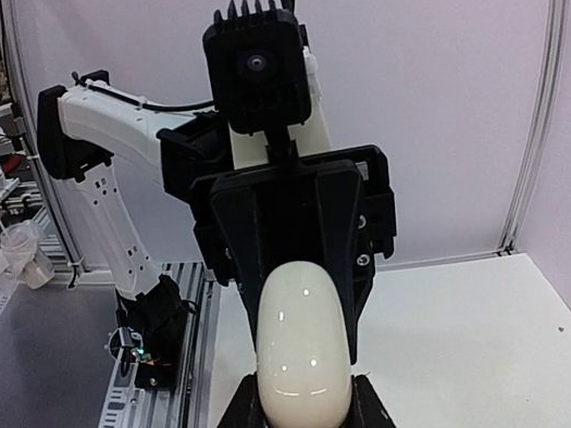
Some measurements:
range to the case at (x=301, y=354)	2.9 in
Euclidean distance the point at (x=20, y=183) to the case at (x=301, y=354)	57.7 in
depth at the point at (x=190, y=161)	10.9 in
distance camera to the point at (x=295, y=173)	6.5 in
